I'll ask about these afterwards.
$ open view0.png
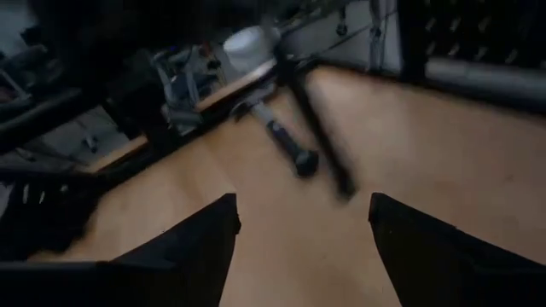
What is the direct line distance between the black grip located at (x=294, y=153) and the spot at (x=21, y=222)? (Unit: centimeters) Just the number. 46
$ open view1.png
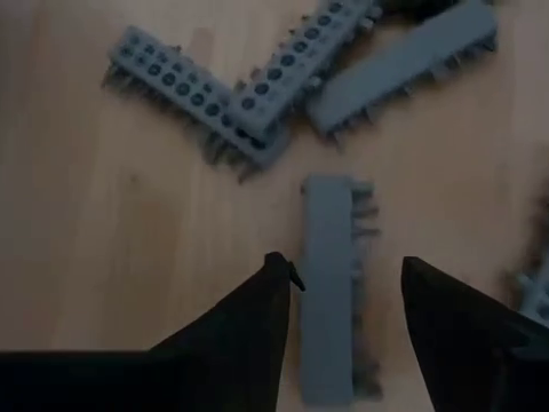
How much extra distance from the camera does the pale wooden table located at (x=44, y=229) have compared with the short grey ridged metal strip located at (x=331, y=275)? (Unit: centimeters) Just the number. 3
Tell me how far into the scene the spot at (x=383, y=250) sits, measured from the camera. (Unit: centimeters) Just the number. 14
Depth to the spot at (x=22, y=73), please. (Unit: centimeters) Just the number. 18
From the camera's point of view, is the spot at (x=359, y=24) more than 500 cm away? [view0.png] No
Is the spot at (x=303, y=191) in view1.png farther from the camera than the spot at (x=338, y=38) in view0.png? No
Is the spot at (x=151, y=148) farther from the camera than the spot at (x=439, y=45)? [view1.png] Yes
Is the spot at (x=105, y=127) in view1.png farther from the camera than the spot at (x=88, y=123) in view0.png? No
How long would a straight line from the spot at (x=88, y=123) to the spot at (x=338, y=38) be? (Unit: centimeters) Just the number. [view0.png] 331
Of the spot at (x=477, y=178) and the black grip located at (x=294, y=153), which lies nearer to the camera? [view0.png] spot at (x=477, y=178)
